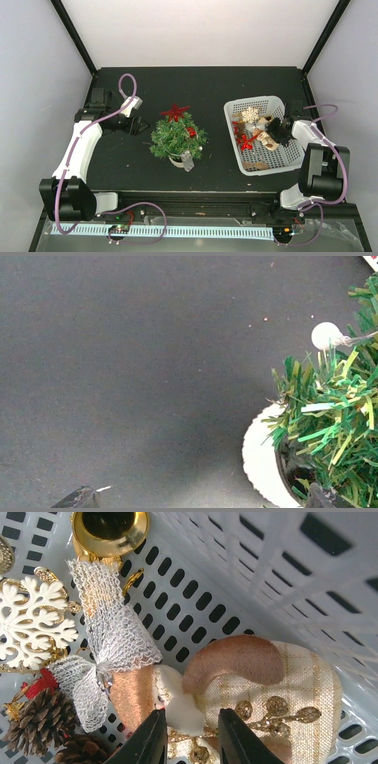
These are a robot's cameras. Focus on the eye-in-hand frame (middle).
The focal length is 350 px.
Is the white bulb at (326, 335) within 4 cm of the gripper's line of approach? No.
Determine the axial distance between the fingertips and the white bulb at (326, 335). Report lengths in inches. 4.6
